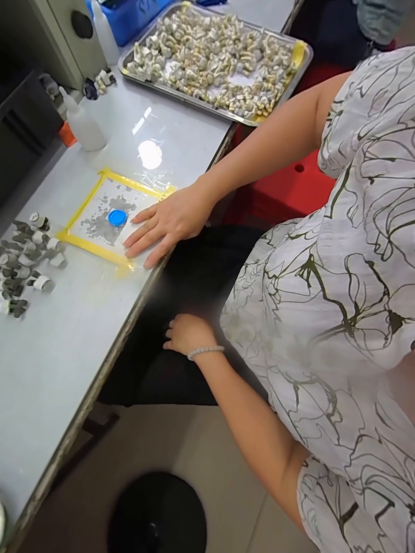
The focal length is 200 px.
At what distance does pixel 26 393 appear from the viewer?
0.279m

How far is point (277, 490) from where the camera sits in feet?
0.901

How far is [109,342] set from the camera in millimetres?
303

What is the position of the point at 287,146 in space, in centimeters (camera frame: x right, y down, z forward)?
(11.5, -19.2, 30.0)

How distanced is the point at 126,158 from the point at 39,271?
25.4cm

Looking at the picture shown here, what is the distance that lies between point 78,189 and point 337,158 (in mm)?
400

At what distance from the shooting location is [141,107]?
1.344 feet

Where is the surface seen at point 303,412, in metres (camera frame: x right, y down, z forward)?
(0.083, 0.120, 0.186)

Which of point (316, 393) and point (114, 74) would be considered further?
point (114, 74)

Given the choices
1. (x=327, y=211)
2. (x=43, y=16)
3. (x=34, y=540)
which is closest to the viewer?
(x=327, y=211)

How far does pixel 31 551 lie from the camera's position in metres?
0.995

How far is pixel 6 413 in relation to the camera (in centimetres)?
26.8

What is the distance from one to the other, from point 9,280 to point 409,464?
0.471m

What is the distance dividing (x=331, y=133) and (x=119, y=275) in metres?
0.330

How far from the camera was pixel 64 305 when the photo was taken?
31.6 cm

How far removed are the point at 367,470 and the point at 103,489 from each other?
115.8cm

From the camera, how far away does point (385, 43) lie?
0.795 m

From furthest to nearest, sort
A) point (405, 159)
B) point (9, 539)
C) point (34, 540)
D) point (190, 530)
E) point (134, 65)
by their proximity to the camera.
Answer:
point (34, 540) > point (190, 530) > point (134, 65) > point (9, 539) > point (405, 159)

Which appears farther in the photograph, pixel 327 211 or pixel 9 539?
pixel 9 539

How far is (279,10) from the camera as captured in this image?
569mm

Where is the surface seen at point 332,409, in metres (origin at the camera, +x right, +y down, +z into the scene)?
(0.099, 0.105, 0.168)

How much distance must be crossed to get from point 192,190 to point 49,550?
1845mm

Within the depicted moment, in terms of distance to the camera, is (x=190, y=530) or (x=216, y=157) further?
(x=190, y=530)
